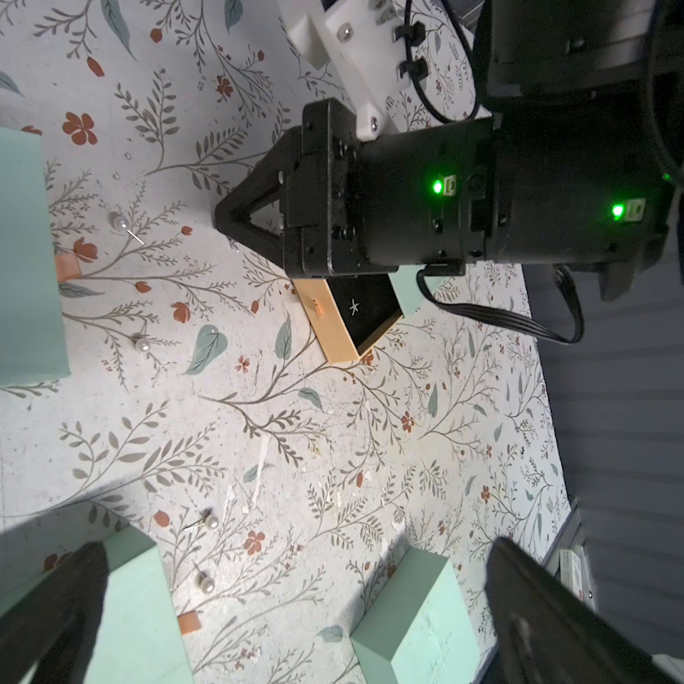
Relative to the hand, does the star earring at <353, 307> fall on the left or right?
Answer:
right
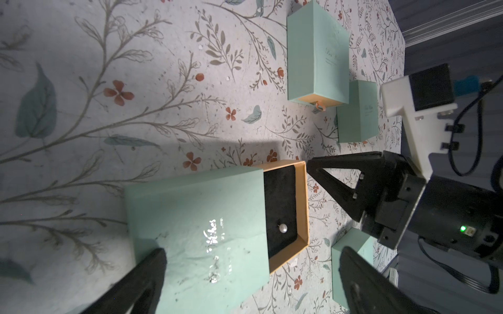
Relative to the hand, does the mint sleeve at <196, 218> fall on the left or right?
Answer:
left
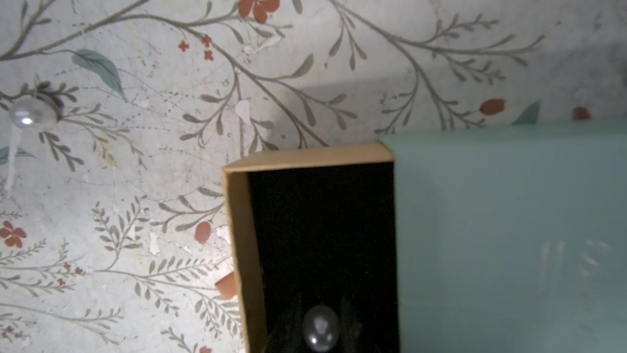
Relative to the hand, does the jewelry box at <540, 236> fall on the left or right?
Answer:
right
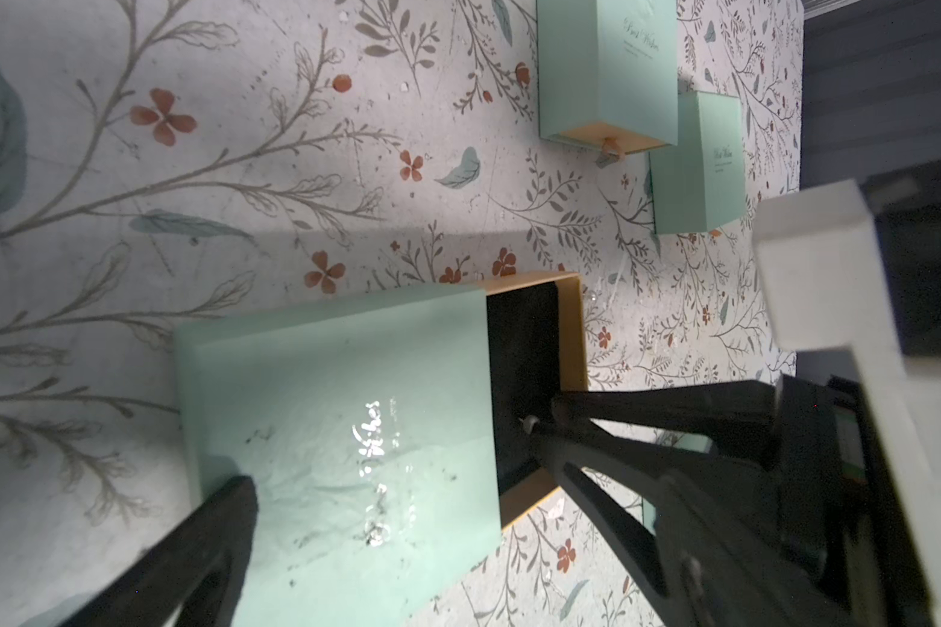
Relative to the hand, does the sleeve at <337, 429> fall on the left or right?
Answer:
left
